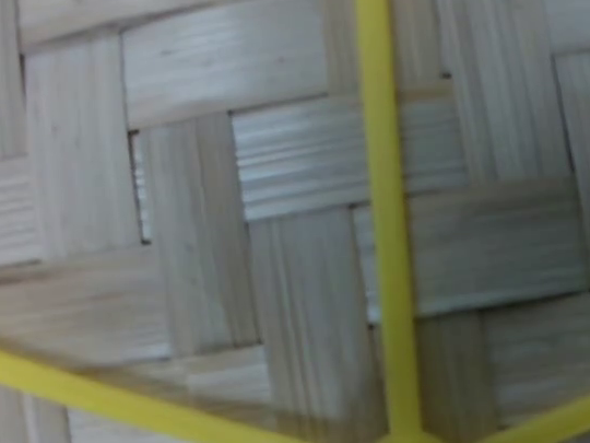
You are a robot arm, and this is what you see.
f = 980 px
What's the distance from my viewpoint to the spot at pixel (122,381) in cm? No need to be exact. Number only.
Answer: 13
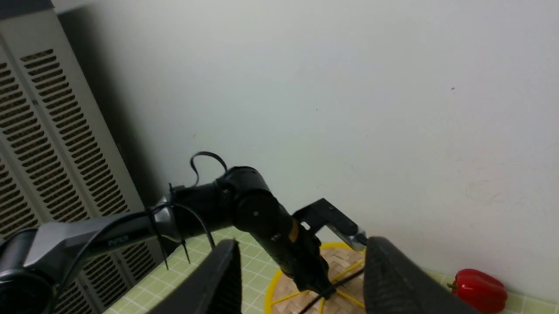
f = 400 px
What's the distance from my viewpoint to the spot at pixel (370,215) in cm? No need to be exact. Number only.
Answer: 85
